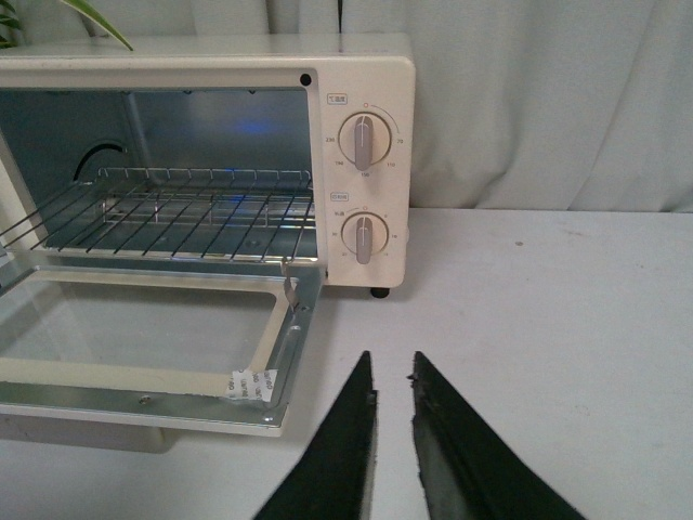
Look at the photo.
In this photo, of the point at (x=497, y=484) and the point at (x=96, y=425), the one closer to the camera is the point at (x=497, y=484).
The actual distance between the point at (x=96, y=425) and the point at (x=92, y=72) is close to 9in.
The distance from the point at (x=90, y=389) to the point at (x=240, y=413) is 4in.
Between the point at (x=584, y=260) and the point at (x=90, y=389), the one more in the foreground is the point at (x=90, y=389).
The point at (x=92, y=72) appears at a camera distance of 11in.
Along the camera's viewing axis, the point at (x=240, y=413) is 9in out.
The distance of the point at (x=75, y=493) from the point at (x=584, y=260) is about 18in.
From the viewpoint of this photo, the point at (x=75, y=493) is 10in away.
